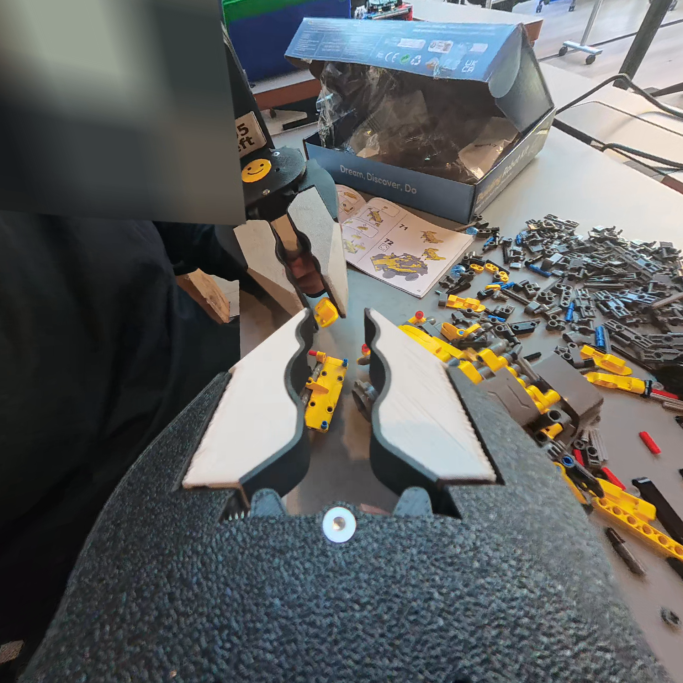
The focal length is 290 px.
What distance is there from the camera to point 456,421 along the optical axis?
77 millimetres

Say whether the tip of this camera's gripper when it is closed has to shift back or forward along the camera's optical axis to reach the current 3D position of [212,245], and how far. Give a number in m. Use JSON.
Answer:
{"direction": "forward", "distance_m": 0.232}

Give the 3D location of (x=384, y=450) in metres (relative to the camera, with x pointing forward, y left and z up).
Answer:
(0.071, -0.011, -0.027)

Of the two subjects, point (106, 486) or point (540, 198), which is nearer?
point (106, 486)

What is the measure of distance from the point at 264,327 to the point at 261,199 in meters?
0.17

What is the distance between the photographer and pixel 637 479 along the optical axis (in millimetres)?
200

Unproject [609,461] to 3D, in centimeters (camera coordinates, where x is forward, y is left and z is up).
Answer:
(21.3, -20.0, -8.9)

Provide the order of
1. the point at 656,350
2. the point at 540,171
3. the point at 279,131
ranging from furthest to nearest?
the point at 279,131 > the point at 540,171 > the point at 656,350

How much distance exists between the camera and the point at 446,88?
0.41 metres

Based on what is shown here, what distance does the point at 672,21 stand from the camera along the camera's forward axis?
2582 millimetres

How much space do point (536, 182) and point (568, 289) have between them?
222 millimetres

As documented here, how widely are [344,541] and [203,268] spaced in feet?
1.48

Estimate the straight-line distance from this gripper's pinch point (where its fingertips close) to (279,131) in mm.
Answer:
750

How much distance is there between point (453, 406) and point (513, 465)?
2.0 cm

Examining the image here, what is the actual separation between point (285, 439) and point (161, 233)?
0.43m

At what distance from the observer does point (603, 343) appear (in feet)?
0.86

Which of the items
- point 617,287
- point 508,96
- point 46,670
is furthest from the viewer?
point 508,96

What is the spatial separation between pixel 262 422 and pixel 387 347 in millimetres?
53

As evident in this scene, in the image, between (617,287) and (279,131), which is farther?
(279,131)

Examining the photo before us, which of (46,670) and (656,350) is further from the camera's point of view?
(656,350)

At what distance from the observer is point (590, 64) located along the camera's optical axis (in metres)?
2.32

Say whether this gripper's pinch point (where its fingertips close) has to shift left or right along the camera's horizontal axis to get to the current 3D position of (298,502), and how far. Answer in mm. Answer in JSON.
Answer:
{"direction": "left", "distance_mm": 34}

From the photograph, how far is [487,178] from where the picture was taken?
354 mm

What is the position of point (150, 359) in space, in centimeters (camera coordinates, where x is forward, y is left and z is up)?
(26.4, 17.6, -1.7)

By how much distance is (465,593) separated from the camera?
0.143 ft

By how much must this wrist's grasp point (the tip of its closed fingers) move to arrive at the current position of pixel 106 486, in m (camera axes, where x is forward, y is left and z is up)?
(0.073, 0.184, -0.128)

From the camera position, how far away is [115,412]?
0.23 metres
